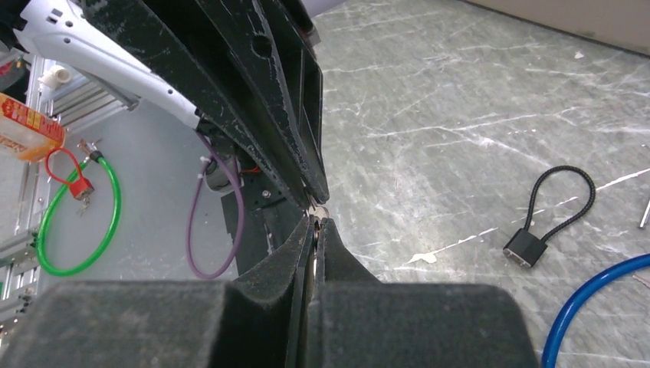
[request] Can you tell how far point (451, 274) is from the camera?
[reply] The depth is 40.0 centimeters.
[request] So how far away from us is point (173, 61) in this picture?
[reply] Its depth is about 13.2 centimeters.
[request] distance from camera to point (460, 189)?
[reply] It's about 43.6 centimeters away.
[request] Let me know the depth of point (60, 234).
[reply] 61.6 centimeters or so.
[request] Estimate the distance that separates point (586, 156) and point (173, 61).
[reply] Just about 46.9 centimeters.
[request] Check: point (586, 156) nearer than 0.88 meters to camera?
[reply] yes
